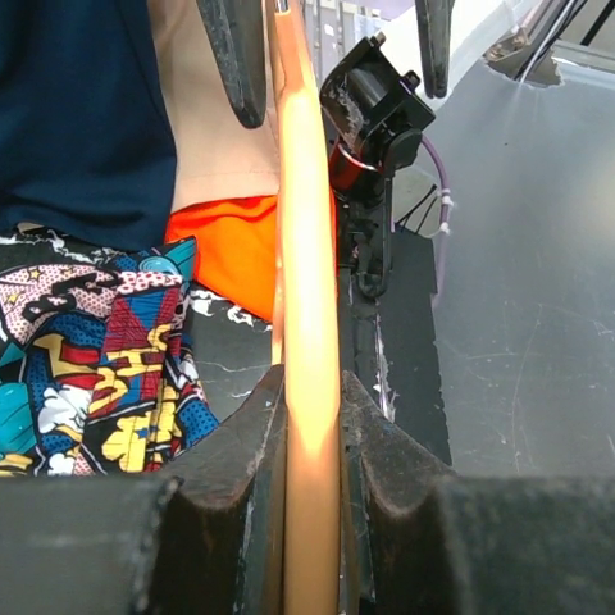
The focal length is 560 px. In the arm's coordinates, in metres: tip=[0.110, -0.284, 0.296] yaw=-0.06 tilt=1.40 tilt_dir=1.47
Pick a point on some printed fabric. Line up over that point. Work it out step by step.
Printed fabric: pixel (39, 383)
Going straight down, the gripper lands at: (215, 530)
Offset right in the picture ≈ -0.123 m
Offset up in the picture ≈ 0.074 m
Picture right, in the arm's axes = (cos(yaw), sin(yaw)) = (cos(-0.06), sin(-0.06)) = (0.998, -0.060)
Picture up, in the arm's axes = (-sin(yaw), cos(yaw)) = (0.060, 0.998)
Move = offset right × picture right + offset up × picture up = -0.123 × (0.998, -0.060) + 0.074 × (0.060, 0.998) = (-0.118, 0.081) m
Goal = tip + move = (0.110, -0.284) + (-0.118, 0.081) = (-0.008, -0.203) m
Length of the move = √((-0.118)² + 0.081²) = 0.143 m
Lined up before moving (within 0.02 m)? 0.143 ≥ 0.02, so no
